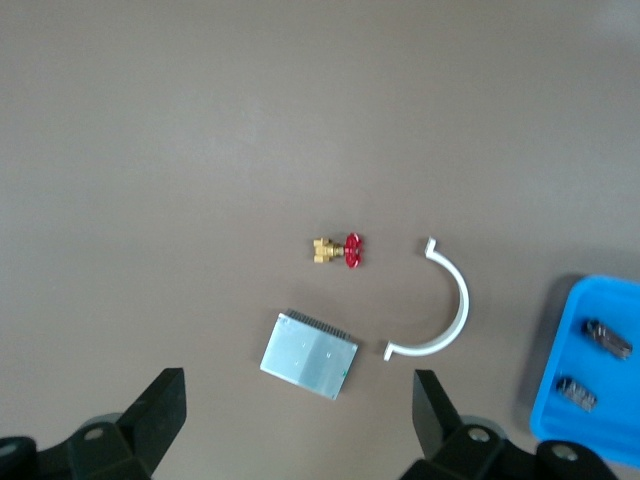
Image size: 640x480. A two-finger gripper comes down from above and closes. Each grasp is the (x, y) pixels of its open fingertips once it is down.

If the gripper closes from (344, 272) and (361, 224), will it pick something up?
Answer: Yes

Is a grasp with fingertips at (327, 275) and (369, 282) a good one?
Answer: No

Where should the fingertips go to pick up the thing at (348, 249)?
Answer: [[339, 247], [367, 249]]

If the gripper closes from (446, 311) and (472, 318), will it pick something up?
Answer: Yes

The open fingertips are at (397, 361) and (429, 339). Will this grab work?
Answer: No

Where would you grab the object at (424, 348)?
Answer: [[448, 313], [468, 320]]

